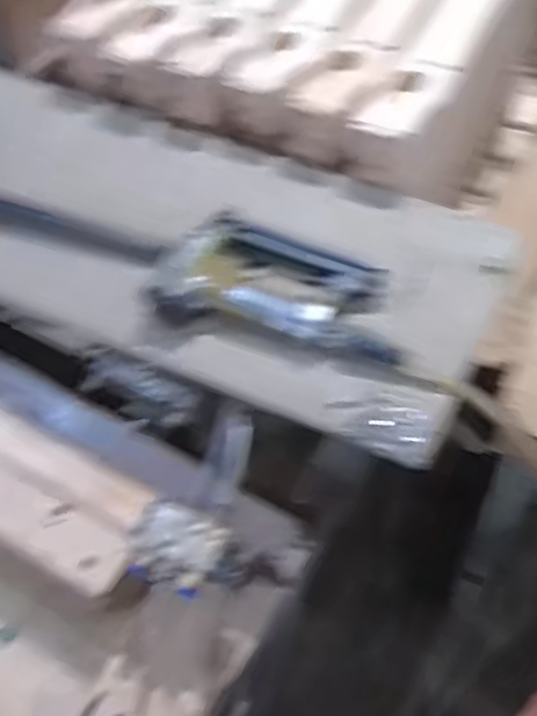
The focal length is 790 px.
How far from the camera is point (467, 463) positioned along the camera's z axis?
4.229 feet

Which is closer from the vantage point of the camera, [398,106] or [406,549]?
[398,106]

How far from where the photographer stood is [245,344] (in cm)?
73.1

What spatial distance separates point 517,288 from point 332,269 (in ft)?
0.911

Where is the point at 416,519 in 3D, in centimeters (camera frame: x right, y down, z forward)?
(25.0, 27.1, 129.6)

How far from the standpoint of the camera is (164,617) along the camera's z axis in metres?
0.705

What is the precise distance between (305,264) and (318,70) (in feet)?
0.732

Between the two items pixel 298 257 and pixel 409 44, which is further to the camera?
pixel 409 44

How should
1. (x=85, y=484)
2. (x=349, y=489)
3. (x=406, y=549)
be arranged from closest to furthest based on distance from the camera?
(x=85, y=484) < (x=349, y=489) < (x=406, y=549)

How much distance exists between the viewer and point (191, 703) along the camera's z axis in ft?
2.249

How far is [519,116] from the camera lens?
3.793 feet

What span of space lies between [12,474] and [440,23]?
642 mm

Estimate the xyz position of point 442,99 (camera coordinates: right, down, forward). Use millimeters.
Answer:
(177, -260, 803)

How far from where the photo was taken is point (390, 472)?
1.228 m

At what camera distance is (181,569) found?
0.648 meters

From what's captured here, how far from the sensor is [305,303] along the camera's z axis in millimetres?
729

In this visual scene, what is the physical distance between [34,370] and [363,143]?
0.410 metres

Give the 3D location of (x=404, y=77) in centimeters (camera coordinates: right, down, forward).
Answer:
(14.2, -28.9, 82.5)

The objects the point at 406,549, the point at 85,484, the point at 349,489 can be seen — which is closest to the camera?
the point at 85,484

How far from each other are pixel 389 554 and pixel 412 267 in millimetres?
662

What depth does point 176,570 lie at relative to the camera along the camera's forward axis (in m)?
0.649

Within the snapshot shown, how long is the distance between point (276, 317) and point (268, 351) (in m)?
0.032
